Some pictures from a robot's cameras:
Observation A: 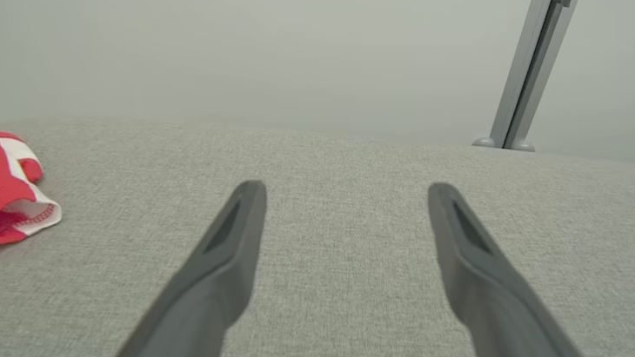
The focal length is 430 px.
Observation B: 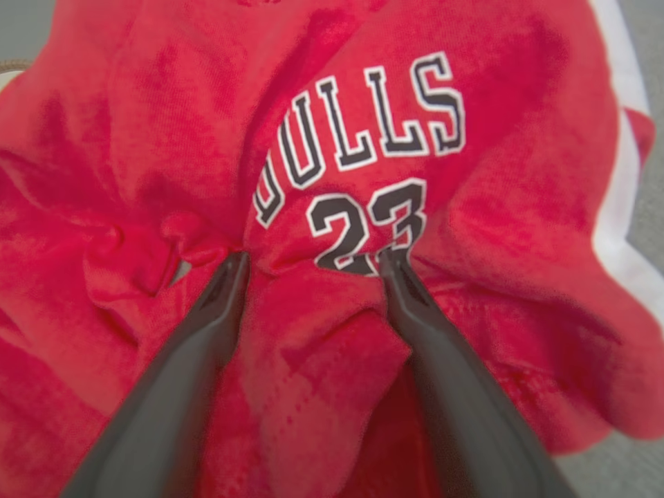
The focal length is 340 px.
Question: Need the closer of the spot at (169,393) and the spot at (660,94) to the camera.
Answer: spot at (169,393)

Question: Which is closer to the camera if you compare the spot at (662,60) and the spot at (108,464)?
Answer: spot at (108,464)

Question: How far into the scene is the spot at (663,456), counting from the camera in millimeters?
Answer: 84

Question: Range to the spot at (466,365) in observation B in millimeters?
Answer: 67

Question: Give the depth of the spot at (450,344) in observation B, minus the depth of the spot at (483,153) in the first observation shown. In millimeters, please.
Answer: -339

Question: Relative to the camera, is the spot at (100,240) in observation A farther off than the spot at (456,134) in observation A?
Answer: no

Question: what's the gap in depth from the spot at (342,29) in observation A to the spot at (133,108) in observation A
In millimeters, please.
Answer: 103

